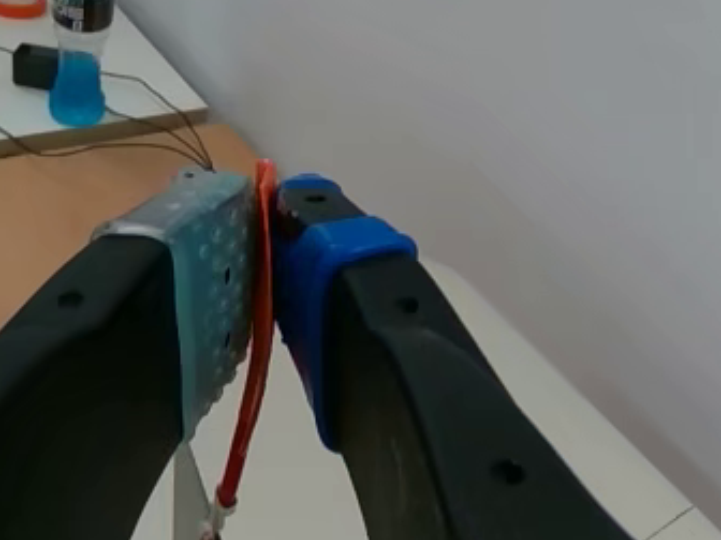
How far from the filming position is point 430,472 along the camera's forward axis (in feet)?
0.225

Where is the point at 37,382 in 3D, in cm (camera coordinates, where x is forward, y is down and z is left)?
(7.6, 1.0, 2.9)

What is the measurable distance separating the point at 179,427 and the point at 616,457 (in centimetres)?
50.1

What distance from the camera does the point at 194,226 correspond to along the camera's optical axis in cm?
10.5

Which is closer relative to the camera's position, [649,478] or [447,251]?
[649,478]

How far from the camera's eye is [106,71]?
1123 mm

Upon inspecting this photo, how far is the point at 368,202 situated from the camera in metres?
0.932

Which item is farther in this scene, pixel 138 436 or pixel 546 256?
pixel 546 256

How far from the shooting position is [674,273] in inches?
25.92

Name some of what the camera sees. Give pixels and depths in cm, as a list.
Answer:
- orange handle [262,324]: 13.0 cm
- bottle [80,33]: 95.2 cm

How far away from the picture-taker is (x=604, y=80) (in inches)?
25.81

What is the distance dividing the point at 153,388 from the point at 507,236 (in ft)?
2.324

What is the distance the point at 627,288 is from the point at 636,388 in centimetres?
8.8

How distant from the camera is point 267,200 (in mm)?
126

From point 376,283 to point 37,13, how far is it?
1.250 meters

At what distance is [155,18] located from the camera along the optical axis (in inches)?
47.58

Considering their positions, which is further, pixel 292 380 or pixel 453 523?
pixel 292 380

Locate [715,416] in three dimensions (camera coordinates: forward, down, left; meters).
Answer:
(0.668, 0.113, -0.275)
